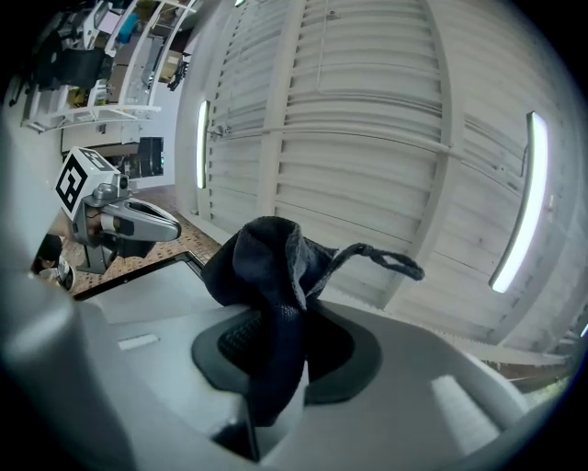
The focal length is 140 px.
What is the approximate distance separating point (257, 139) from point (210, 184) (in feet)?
3.933

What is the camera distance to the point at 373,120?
0.770m

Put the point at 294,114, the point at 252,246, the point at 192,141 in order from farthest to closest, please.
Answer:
the point at 192,141 → the point at 294,114 → the point at 252,246

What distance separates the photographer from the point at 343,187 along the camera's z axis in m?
1.048

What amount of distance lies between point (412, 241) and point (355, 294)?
726 mm

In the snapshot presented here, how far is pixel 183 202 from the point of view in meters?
2.075

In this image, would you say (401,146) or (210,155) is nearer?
(401,146)

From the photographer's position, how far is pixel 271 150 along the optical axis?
1.159 m

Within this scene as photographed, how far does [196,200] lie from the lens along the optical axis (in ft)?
6.963

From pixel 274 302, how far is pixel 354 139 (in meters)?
1.212

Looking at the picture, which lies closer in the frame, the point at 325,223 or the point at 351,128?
the point at 351,128

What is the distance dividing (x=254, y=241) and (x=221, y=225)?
2.324 meters

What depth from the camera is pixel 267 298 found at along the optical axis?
0.283ft

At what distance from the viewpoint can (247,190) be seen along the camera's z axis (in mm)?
1611

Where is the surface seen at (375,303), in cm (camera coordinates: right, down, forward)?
(72.3, 60.3, 102.6)

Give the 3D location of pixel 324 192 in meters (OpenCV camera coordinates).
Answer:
(0.281, -0.348, 1.142)

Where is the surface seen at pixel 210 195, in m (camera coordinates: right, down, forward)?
(-1.358, -0.638, 2.098)

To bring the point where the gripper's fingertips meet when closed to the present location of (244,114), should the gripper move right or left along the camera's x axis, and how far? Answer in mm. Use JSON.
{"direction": "left", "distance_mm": 552}

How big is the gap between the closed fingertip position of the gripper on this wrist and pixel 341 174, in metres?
1.132

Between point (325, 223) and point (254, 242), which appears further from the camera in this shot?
point (325, 223)

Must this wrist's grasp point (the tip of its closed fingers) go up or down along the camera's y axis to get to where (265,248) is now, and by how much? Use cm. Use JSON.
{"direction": "up", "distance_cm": 4.2}

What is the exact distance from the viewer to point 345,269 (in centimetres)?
122.4

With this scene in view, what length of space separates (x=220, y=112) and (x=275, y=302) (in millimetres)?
2520

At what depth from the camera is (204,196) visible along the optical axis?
2.057 metres

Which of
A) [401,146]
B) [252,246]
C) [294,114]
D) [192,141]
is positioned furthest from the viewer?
[192,141]

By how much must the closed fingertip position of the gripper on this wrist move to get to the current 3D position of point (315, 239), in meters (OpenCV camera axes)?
(0.233, 0.005, 1.206)

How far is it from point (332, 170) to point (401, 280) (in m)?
0.998
